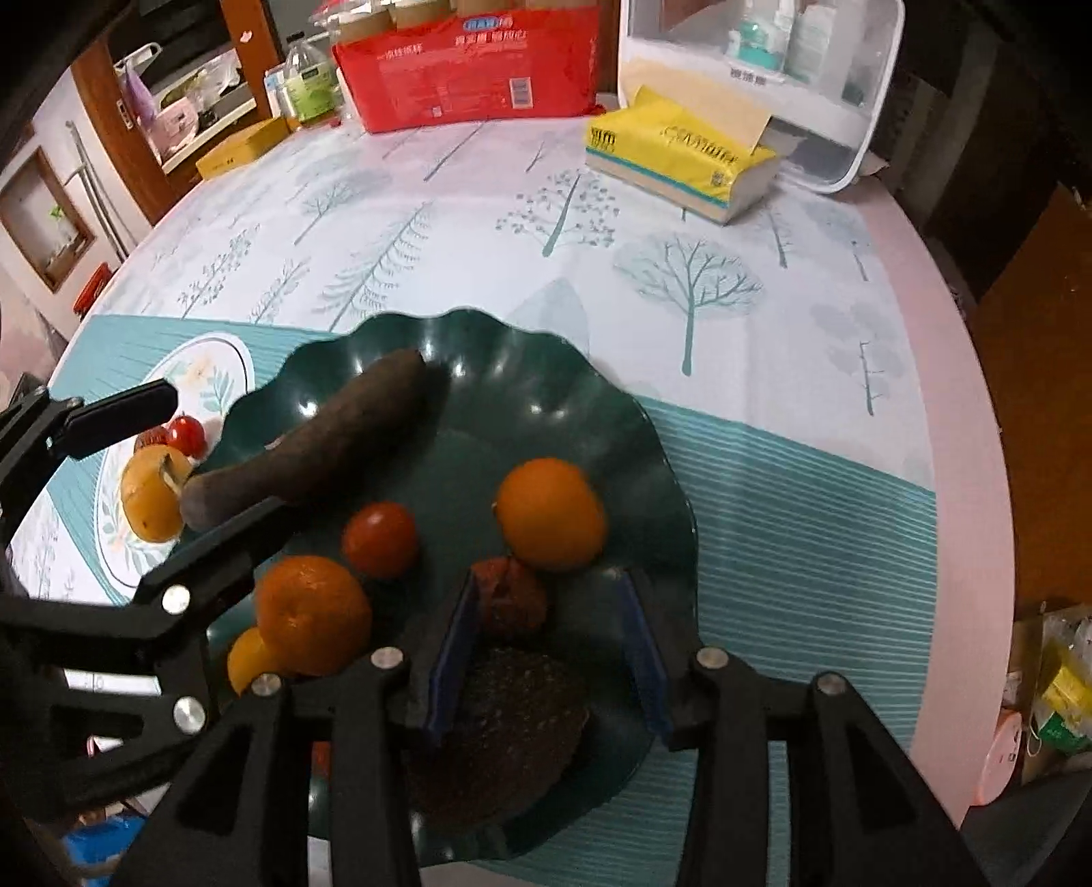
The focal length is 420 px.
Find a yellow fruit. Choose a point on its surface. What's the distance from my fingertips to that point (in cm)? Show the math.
Where the fingertips would meet: at (551, 584), depth: about 12.9 cm
Yellow fruit: at (547, 510), depth: about 13.7 cm
Ahead = object depth - fingertip depth = 13.7 - 12.9 = 0.8 cm
Right of the fingertips: about -0.1 cm
Down from the fingertips: about -2.3 cm
Total distance = sqrt(ahead^2 + right^2 + down^2) = sqrt(0.8^2 + (-0.1)^2 + (-2.3)^2) = 2.4 cm
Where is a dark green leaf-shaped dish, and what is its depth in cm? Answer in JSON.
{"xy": [510, 396], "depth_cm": 18.0}
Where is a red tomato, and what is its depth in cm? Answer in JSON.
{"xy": [381, 534], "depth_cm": 14.2}
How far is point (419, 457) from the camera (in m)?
0.18
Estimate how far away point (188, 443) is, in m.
0.18
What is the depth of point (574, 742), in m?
0.10
